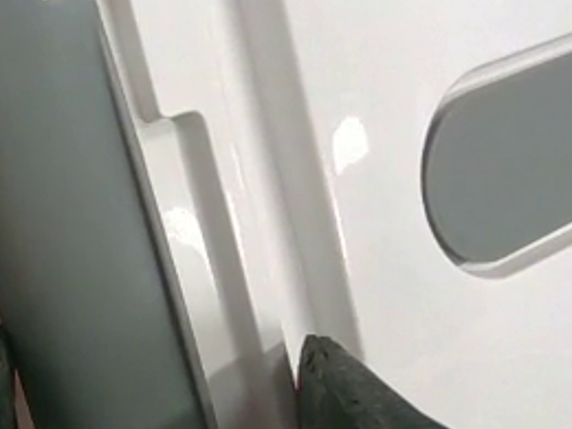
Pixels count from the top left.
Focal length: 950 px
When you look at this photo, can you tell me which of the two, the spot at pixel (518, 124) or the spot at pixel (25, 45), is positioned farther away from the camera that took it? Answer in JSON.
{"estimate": "spot at pixel (518, 124)"}
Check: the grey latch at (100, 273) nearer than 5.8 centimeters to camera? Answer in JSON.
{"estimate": false}
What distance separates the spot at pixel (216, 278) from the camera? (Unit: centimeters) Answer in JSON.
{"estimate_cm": 13.4}
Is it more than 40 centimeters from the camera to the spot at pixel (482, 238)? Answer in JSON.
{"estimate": false}
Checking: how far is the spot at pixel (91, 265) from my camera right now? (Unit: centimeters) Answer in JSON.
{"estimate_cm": 12.1}
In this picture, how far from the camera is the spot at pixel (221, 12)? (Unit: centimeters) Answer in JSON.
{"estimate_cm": 13.6}
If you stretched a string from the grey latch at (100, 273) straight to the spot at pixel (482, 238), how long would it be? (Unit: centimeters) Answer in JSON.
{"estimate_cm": 7.8}
